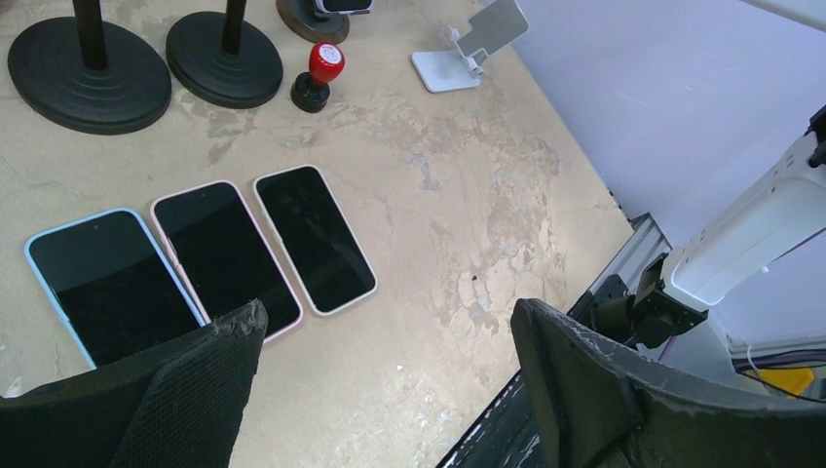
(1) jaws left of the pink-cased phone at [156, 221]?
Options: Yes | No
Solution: No
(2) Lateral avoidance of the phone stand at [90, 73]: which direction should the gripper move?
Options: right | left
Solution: right
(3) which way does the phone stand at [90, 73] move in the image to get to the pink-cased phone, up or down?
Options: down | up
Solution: down
